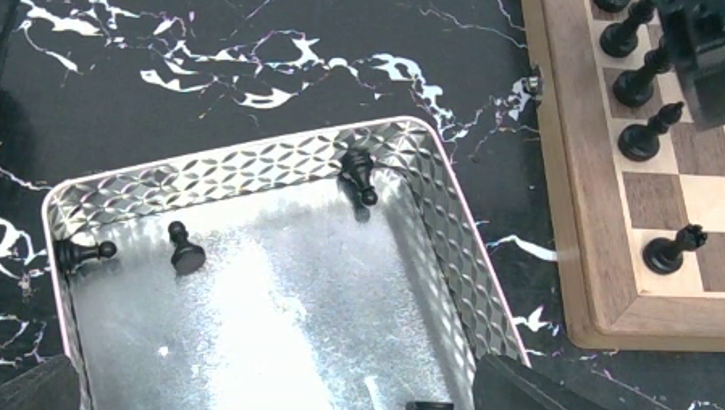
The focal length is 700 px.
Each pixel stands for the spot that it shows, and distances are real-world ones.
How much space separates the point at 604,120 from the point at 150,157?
0.746 feet

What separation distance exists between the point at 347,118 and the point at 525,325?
0.14 m

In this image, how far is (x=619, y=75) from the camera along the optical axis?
15.09 inches

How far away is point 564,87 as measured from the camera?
1.234 feet

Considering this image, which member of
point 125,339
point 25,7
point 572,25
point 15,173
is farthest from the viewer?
point 572,25

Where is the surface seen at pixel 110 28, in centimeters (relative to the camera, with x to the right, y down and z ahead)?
(-13.4, -9.3, 36.9)

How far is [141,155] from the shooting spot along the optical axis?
33.9 cm

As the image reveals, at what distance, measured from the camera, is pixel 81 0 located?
373mm

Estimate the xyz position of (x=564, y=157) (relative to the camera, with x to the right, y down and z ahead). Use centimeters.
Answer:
(9.9, -2.3, 36.5)

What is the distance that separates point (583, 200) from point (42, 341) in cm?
25.8

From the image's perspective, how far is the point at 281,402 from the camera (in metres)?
0.30

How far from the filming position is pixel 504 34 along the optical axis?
41.8cm

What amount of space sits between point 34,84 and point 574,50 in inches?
10.97

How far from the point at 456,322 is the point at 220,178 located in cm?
12.7

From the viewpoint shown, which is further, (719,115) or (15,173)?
(15,173)

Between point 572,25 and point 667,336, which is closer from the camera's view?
point 667,336

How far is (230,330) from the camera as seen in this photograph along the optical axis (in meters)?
0.31

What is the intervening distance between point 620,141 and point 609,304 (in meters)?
0.09

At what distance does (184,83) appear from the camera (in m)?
0.36

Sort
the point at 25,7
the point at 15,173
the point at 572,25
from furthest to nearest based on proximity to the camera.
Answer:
the point at 572,25 → the point at 25,7 → the point at 15,173

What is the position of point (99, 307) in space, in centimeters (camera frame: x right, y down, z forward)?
(-11.7, 4.5, 29.8)

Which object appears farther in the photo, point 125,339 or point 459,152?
point 459,152

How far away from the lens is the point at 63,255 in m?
0.29
